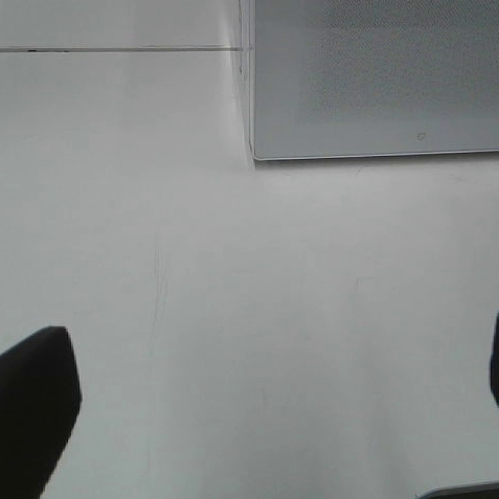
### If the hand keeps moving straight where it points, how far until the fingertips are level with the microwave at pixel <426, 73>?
39.4 centimeters

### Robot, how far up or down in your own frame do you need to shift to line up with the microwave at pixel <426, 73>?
up: 3.6 centimeters

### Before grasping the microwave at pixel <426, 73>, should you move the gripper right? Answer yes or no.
yes

